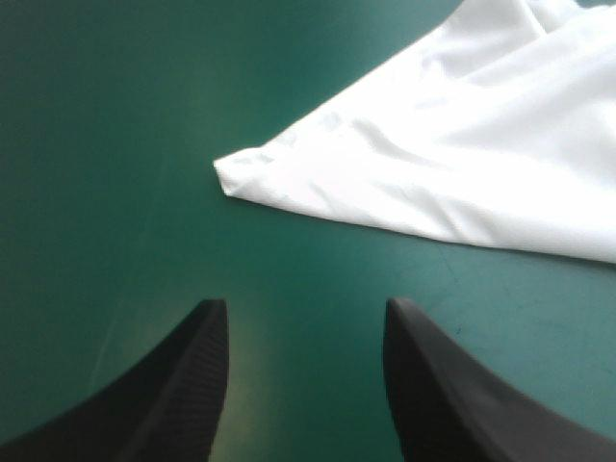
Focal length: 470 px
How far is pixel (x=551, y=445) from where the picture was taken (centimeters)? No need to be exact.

about 6 centimeters

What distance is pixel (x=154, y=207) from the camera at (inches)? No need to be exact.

about 12 inches

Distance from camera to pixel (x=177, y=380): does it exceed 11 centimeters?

no

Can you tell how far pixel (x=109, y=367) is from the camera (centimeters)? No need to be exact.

about 27 centimeters

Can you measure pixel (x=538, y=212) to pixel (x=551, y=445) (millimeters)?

about 208 millimeters

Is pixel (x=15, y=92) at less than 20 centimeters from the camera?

no

